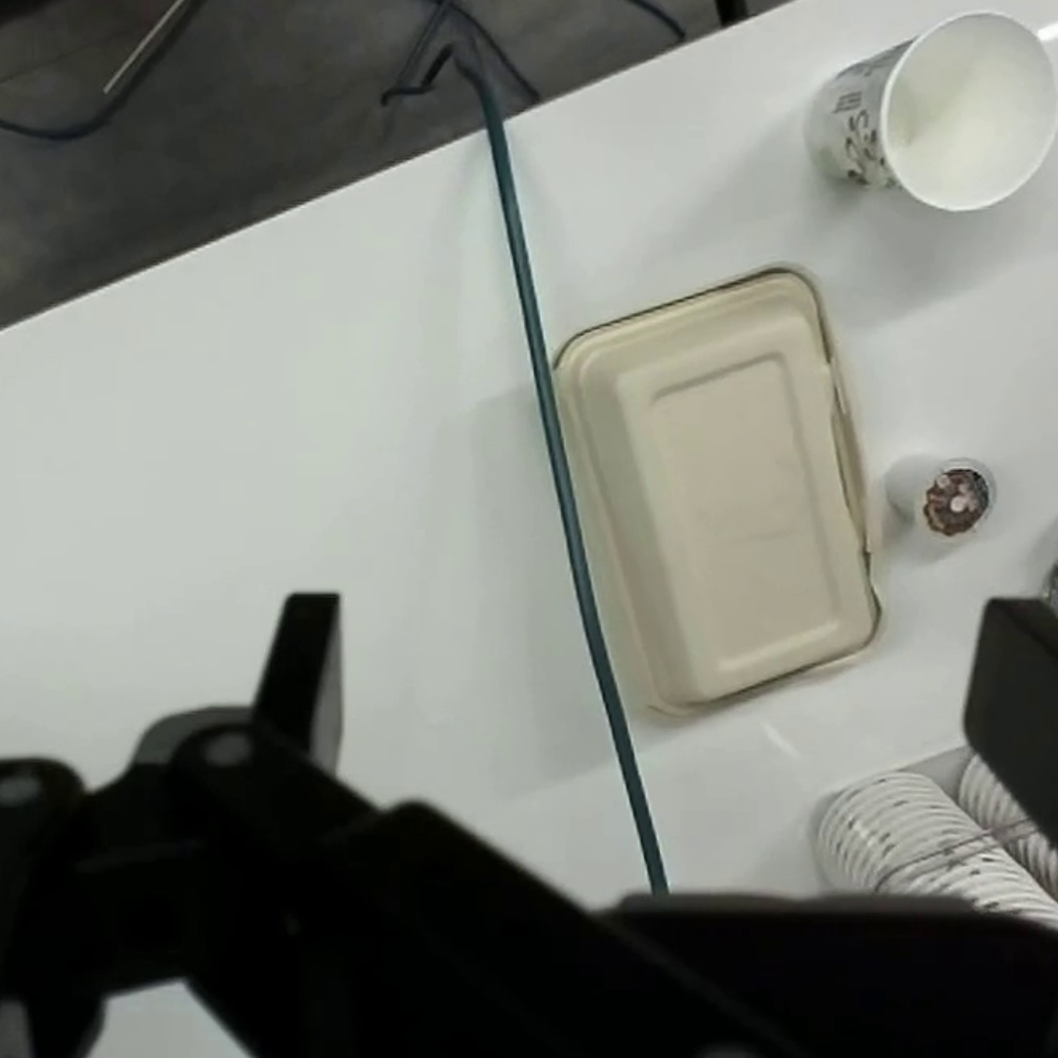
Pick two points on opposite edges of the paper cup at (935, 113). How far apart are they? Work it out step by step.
True size ≈ 8.4 cm
Edge pixels: (902, 43), (980, 208)
Size in pixels = √((980 − 902)² + (208 − 43)²) = 183 px
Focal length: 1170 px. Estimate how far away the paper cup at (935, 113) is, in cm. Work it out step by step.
Depth = focal length × true size / size in pixels = 1170 × 8.4 / 183 = 53.7 cm
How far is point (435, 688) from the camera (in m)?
0.699
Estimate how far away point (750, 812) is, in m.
0.756
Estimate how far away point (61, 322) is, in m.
0.615
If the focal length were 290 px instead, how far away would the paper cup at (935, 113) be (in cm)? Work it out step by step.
Depth = focal length × true size / size in pixels = 290 × 8.4 / 183 = 13.3 cm
